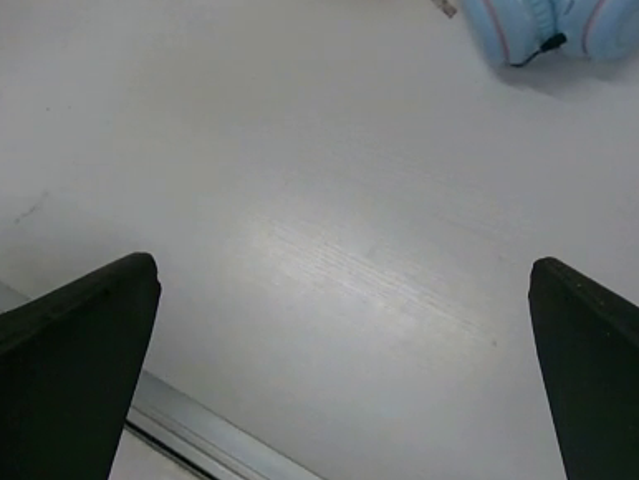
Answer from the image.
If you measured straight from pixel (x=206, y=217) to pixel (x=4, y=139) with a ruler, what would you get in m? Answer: ~0.249 m
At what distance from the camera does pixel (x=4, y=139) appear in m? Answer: ~0.654 m
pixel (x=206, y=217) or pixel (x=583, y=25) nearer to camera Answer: Pixel (x=583, y=25)
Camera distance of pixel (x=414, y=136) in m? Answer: ~0.519 m
